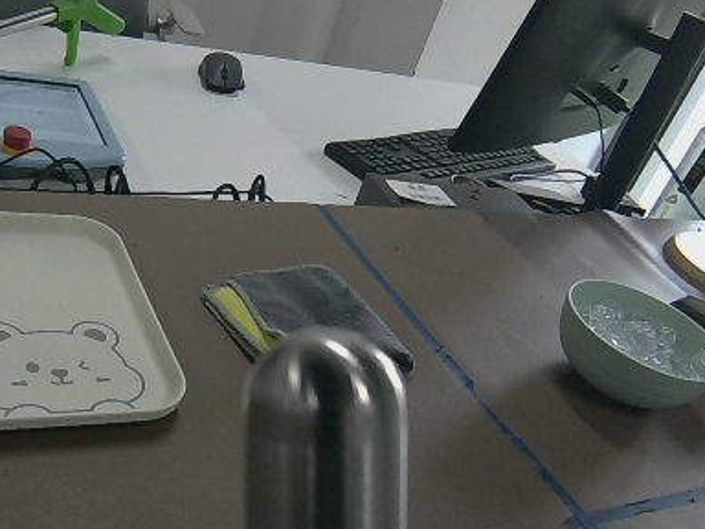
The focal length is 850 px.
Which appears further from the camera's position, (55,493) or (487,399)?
(487,399)

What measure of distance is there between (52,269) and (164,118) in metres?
0.589

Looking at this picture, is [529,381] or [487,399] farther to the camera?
[529,381]

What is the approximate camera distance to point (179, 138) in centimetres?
110.3

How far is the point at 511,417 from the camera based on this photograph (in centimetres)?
64.1

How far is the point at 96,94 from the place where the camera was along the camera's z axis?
111.8 centimetres

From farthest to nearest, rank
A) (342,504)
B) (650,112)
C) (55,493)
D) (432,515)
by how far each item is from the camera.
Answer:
(650,112) > (432,515) > (55,493) > (342,504)

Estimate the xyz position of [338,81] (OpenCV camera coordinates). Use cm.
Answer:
(-2.6, -32.0, 152.9)

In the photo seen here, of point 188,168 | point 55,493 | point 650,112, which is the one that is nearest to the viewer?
point 55,493

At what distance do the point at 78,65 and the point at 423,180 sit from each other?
0.518 metres

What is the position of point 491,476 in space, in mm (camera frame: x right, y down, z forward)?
(92, 141, 573)

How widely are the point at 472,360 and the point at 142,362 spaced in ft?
0.907

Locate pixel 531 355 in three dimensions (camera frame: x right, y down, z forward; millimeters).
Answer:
(148, 77, 730)

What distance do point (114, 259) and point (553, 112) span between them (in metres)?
0.667

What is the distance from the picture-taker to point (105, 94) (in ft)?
3.747

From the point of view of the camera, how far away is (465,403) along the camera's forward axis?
636 mm

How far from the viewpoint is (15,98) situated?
0.984 meters

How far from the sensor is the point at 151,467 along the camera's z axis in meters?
0.469

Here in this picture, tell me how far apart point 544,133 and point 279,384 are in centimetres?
107.7

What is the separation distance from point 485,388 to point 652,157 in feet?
2.346

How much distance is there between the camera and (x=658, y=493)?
0.625 m

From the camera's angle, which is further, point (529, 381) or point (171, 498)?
point (529, 381)

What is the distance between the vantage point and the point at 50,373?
50.2 cm
